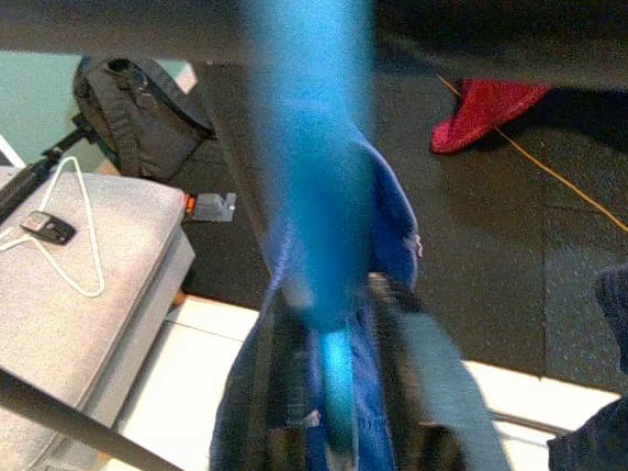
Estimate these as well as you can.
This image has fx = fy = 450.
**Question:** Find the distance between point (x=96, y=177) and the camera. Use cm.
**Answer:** 91.5cm.

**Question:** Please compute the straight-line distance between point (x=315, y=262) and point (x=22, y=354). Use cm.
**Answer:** 76.0cm.

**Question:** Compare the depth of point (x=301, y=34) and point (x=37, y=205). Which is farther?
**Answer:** Point (x=37, y=205).

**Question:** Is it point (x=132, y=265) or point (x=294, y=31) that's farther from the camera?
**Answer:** Point (x=132, y=265).

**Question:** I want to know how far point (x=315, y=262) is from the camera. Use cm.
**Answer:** 8.0cm.

